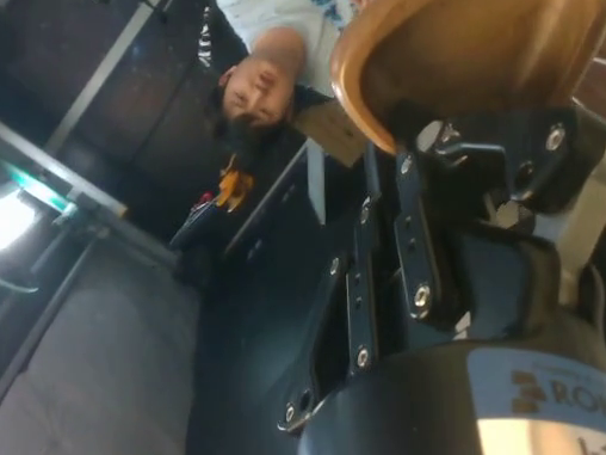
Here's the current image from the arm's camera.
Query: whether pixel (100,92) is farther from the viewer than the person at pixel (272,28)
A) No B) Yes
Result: B
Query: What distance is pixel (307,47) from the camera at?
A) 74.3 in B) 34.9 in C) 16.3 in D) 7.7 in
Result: A
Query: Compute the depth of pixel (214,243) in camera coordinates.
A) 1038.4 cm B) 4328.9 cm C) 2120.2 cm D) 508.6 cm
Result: D
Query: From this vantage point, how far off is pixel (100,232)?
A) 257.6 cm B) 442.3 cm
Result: B
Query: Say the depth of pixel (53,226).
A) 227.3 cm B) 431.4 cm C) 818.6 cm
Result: B
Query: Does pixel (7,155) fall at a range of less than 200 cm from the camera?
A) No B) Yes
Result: A
